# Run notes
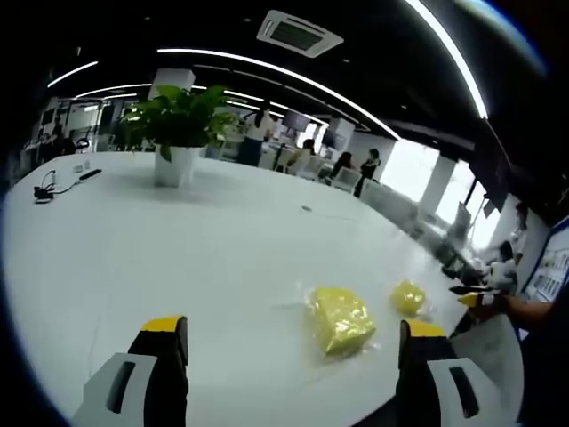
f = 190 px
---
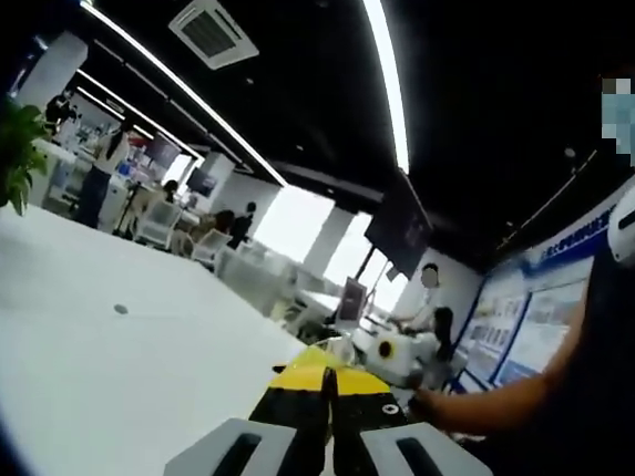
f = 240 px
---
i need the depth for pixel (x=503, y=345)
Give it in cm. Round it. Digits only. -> 164
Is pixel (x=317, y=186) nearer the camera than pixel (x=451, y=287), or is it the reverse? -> pixel (x=451, y=287)
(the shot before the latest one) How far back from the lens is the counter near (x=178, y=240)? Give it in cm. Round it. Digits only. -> 29
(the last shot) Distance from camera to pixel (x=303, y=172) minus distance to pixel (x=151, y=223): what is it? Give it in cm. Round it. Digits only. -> 238
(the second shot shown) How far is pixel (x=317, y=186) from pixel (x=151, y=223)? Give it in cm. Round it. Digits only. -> 342
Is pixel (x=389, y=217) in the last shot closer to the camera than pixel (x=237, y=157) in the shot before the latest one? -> Yes
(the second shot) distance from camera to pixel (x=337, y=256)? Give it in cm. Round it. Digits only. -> 473
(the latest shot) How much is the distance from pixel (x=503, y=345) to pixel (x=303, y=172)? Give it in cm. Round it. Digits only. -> 437
